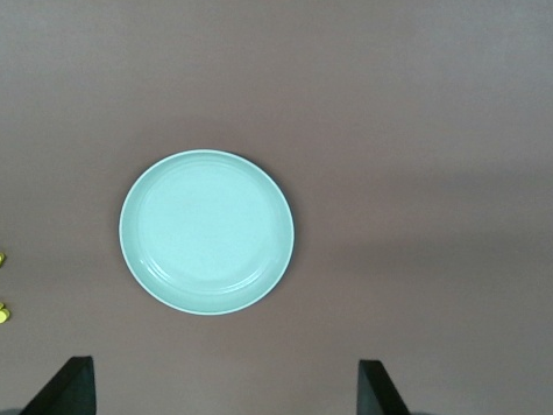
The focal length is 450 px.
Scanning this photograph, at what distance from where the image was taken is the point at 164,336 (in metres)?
0.57

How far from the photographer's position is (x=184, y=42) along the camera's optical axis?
1.563 ft

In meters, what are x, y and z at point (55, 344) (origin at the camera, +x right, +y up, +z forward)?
(-0.285, -0.176, 0.567)

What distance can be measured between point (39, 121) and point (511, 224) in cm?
56.1

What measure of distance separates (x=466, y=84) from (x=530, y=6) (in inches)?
3.92

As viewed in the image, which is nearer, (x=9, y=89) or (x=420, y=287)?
(x=9, y=89)

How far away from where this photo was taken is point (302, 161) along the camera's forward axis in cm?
51.6

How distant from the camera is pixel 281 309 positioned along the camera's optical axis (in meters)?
0.56

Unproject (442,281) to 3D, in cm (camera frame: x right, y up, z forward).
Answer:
(20.5, -9.1, 56.1)

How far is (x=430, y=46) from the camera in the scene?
487 millimetres

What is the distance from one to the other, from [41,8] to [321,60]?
302 millimetres

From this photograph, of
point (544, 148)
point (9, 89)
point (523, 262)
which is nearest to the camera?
point (9, 89)

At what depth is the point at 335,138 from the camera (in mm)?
510

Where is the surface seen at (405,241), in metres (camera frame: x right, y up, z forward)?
(0.154, -0.041, 0.546)

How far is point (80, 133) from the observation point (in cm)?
49.7

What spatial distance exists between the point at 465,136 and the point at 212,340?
15.38 inches

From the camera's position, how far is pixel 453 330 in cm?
57.9

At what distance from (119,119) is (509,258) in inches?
19.27

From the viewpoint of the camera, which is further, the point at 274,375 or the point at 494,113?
the point at 274,375

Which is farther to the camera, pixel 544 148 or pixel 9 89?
pixel 544 148

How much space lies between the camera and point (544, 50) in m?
0.49

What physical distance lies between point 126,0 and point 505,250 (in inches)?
20.42

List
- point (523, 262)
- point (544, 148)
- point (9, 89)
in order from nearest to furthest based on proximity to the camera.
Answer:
point (9, 89), point (544, 148), point (523, 262)
